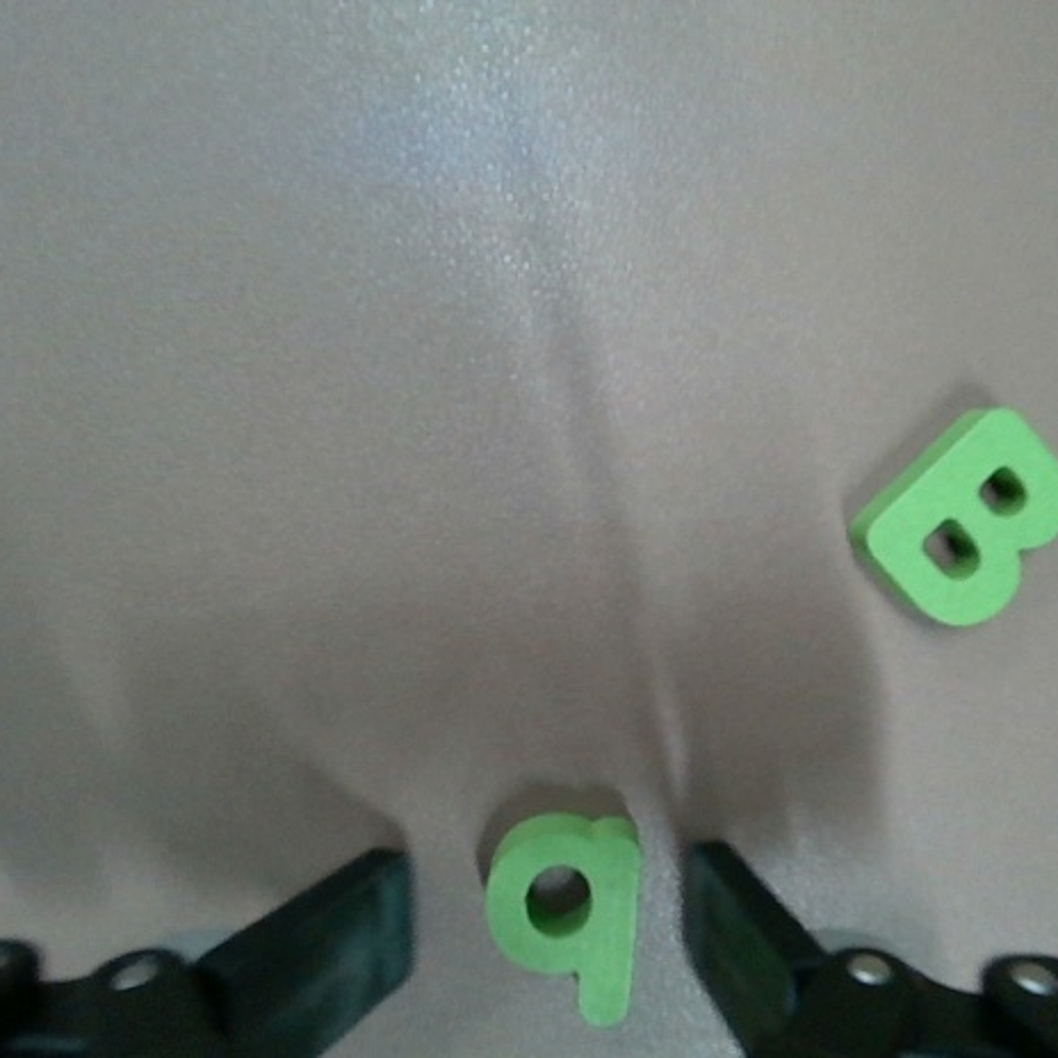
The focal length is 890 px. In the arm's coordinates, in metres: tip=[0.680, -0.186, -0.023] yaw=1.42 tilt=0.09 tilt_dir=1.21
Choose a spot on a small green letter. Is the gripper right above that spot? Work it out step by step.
Small green letter: pixel (587, 940)
Where the gripper would land: (551, 890)
Gap right in the image ≈ 0.005 m
Gap up in the image ≈ 0.004 m
Image right, in the arm's axes = (cos(yaw), sin(yaw)) = (cos(1.42), sin(1.42)) = (0.150, 0.989)
Image up, in the arm's axes = (-sin(yaw), cos(yaw)) = (-0.989, 0.150)
Move = gap right · image right + gap up · image up = 0.005 · (0.150, 0.989) + 0.004 · (-0.989, 0.150) = (-0.003, 0.006) m
Target = tip + move = (0.680, -0.186) + (-0.003, 0.006) = (0.677, -0.180) m
Distance to move = √((-0.003)² + 0.006²) = 0.007 m
Lined up (within 0.02 m)? 0.007 < 0.02, so yes
